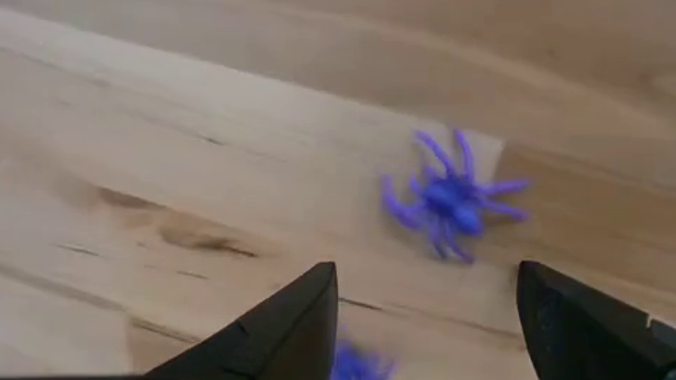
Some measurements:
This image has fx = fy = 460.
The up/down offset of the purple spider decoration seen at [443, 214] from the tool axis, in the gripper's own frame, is 1.4 cm up.
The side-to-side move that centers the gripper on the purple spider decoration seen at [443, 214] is 0.2 cm to the right.
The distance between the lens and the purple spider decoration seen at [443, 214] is 11.1 cm.
